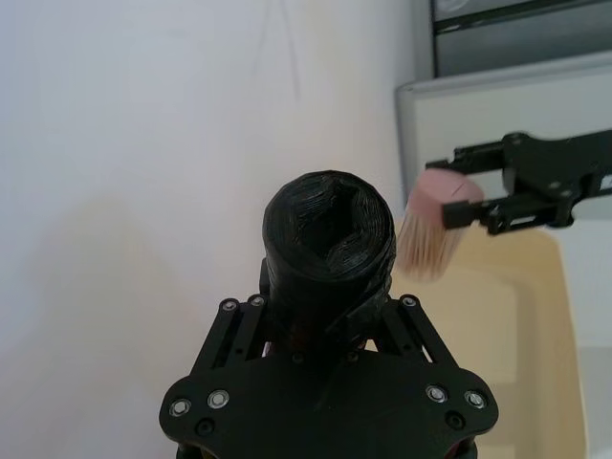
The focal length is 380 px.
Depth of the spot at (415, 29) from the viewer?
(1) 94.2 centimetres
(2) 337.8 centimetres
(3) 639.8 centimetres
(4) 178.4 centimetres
(1) 94.2 centimetres
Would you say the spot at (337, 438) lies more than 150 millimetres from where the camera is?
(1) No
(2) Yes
(1) No
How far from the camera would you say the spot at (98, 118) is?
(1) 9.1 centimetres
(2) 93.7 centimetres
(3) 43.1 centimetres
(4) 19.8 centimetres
(4) 19.8 centimetres
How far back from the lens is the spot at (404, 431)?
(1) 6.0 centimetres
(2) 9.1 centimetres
(2) 9.1 centimetres
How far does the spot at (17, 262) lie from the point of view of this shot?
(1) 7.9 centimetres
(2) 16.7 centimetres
(2) 16.7 centimetres
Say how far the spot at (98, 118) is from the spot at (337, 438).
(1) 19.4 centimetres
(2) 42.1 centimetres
(1) 19.4 centimetres
